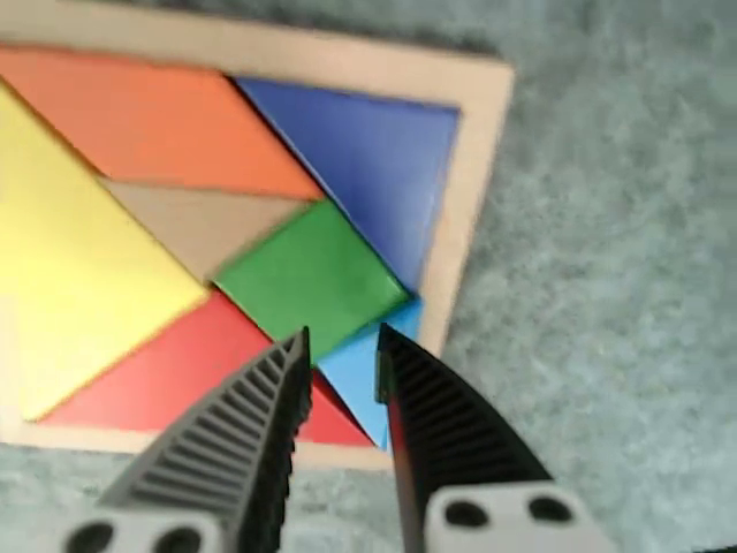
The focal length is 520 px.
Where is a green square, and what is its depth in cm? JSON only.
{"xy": [312, 278], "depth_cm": 12.5}
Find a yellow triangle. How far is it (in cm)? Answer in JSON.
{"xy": [81, 265], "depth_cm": 12.1}
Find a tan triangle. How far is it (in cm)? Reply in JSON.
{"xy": [202, 220], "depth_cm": 11.7}
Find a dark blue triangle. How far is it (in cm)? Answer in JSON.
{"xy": [369, 161], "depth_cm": 11.4}
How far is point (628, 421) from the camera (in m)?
0.16
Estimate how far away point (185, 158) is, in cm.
11.1
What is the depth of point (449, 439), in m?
0.09
